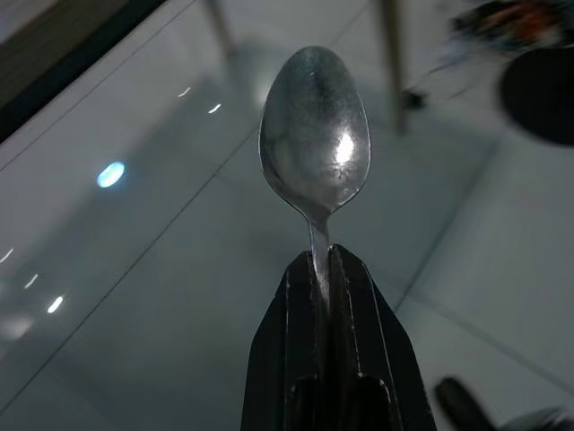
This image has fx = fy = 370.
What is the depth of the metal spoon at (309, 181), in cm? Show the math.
Physical size ~ 3.2 cm
Opposite edges: (272, 187), (368, 172)
Apparent size = sqrt((368 - 272)**2 + (187 - 172)**2) = 97 px
Distance from the camera = focal length * physical size / apparent size = 370 * 3.2 / 97 = 12.2 cm
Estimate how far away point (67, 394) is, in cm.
76.7
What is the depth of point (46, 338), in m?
0.80
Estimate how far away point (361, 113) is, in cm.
12.7
